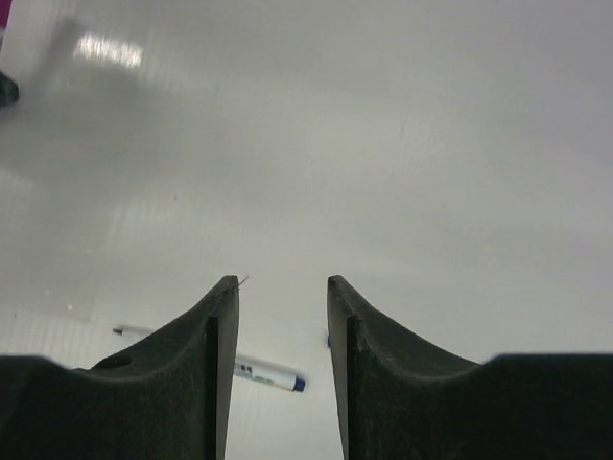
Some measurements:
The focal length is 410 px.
Q: Which side edge of the frame is the magenta cap @ <1, 5> closest to: left or right?
A: Left
Q: In standard pixel coordinates, does the dark blue cap @ <301, 384> have a larger x-coordinate than the magenta cap @ <1, 5>?
A: Yes
